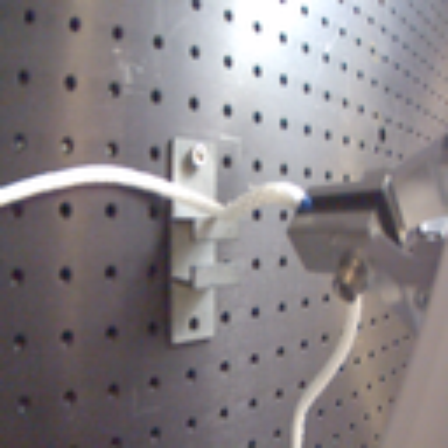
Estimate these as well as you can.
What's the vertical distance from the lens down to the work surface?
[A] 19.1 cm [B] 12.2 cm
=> [A]
